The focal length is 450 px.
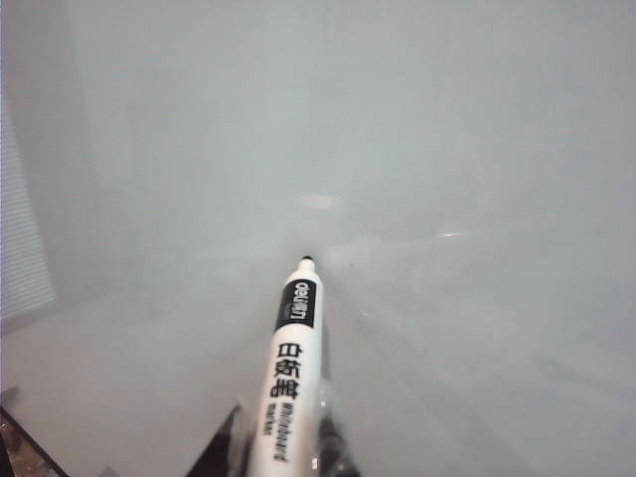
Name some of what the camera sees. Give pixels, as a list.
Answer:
- slim white pen (291,384)

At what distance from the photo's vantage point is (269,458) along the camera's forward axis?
0.078 metres

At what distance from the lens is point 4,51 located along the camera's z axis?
40.1cm
